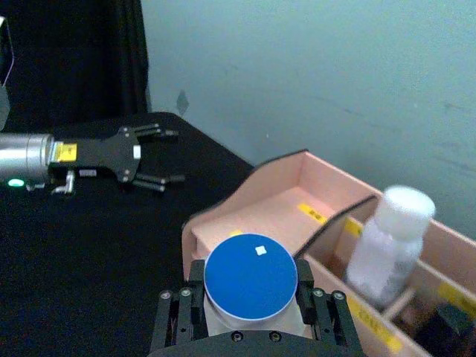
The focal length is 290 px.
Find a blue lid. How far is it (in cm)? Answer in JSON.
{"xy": [250, 271], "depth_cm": 14.4}
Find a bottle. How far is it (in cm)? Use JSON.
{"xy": [385, 254], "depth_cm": 21.8}
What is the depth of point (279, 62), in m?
0.500
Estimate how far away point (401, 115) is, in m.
0.367
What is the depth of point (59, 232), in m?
0.417
